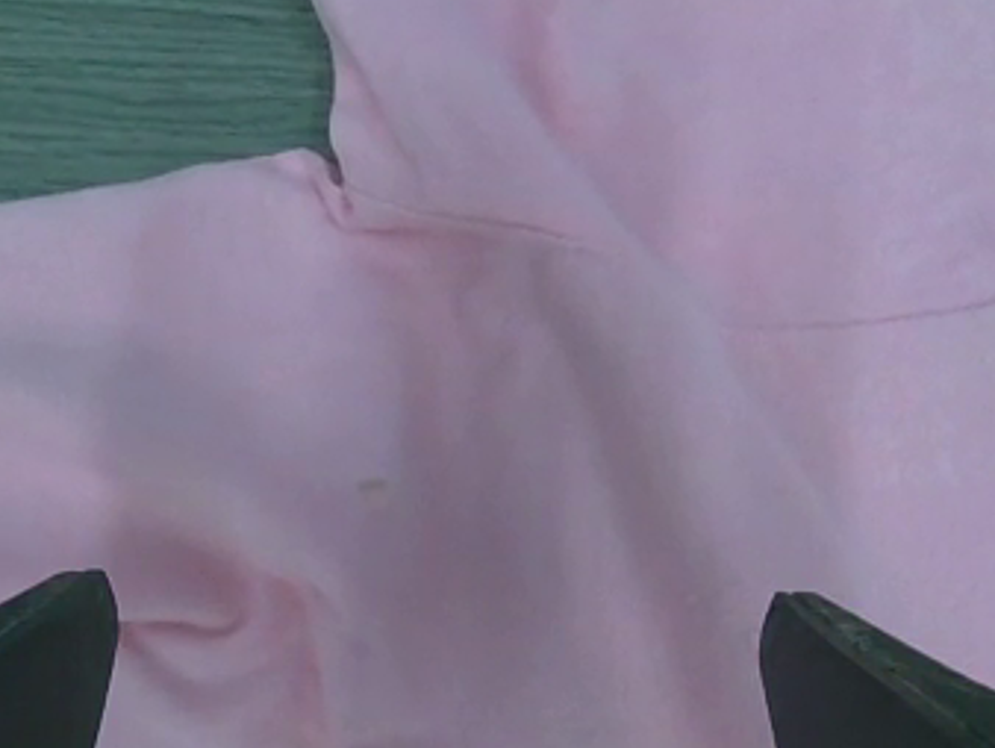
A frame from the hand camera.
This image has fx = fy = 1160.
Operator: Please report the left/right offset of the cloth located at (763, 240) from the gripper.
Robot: Right: 0.068m.
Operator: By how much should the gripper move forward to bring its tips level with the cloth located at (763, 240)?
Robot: 0.114m.
